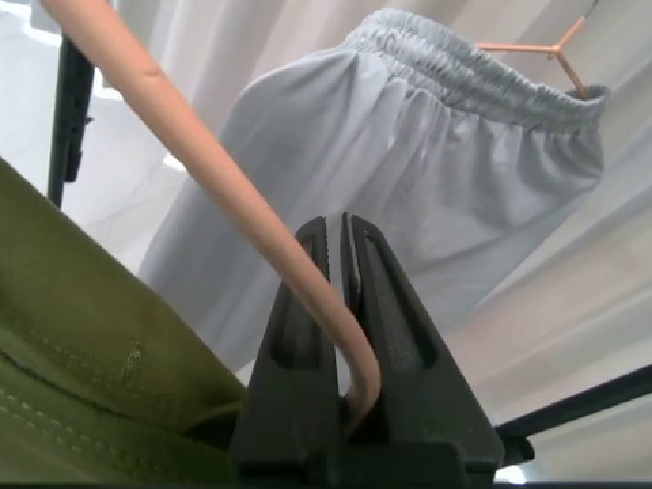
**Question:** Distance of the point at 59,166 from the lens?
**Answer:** Roughly 68.6 cm from the viewpoint.

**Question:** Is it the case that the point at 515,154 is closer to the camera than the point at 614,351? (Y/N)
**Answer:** Y

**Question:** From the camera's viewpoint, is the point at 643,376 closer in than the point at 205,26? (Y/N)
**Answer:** Y

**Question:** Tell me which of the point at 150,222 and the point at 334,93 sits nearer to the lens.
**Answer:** The point at 334,93 is closest.

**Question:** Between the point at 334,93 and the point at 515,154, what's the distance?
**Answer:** 18.3 cm

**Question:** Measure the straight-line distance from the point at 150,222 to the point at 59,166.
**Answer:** The distance is about 65.2 cm.

